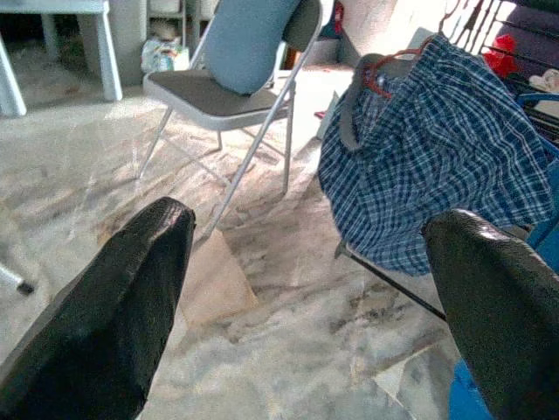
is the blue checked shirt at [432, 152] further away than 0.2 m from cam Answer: yes
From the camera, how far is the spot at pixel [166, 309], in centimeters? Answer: 8.1
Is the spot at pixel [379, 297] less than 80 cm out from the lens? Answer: no
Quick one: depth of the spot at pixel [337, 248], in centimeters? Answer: 114.3
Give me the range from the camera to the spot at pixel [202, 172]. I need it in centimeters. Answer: 135.1
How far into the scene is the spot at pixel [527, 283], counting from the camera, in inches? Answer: 2.6
